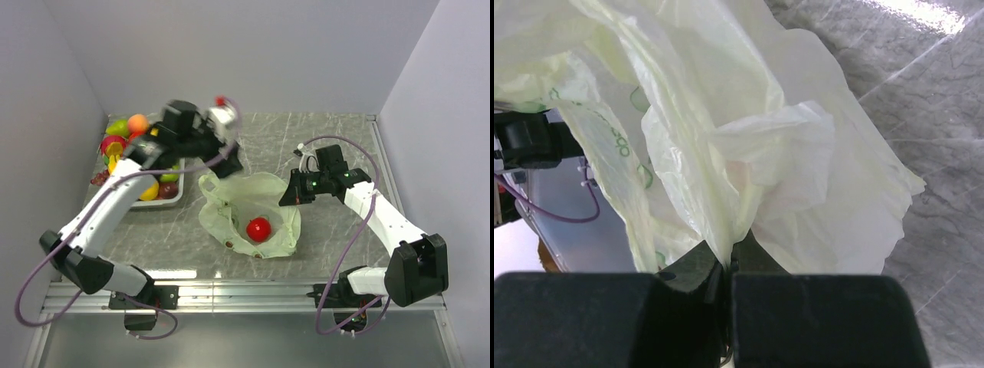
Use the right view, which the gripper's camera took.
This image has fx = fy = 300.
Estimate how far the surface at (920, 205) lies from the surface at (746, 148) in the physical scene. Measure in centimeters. Approx. 16.8 cm.
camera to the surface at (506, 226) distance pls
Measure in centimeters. Approx. 171.9 cm.
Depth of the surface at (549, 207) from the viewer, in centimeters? Approx. 82.4 cm.
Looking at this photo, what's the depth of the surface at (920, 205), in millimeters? Approx. 228 mm.
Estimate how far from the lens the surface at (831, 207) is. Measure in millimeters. Approx. 217 mm.
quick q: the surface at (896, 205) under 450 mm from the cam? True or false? True.
